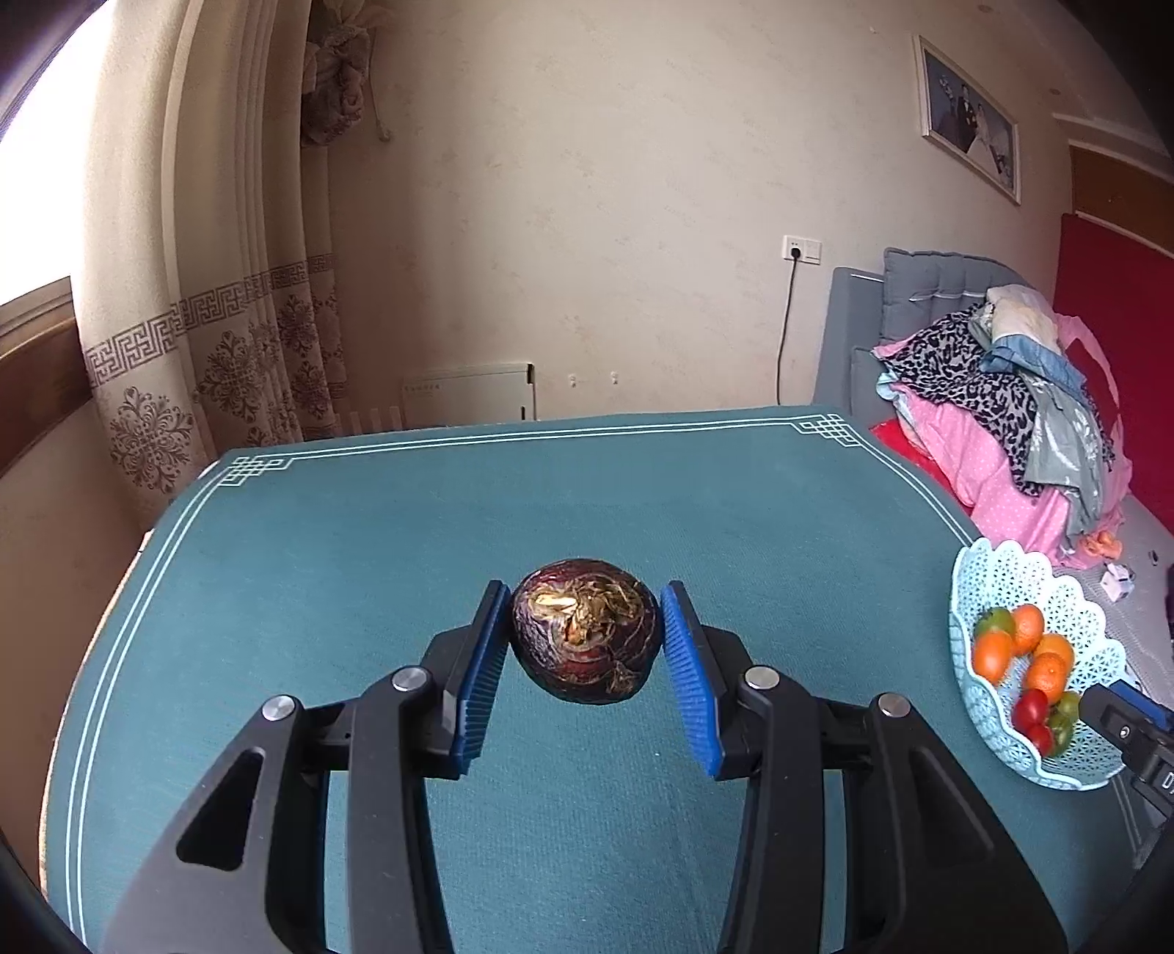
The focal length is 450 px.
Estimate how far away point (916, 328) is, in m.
1.275
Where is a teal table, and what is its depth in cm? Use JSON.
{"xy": [366, 557], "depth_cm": 29.1}
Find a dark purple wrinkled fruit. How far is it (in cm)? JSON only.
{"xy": [585, 638], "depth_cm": 10.0}
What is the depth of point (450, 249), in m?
1.137
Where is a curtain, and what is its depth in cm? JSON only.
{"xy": [219, 330], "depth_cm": 47.6}
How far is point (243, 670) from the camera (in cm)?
19.7
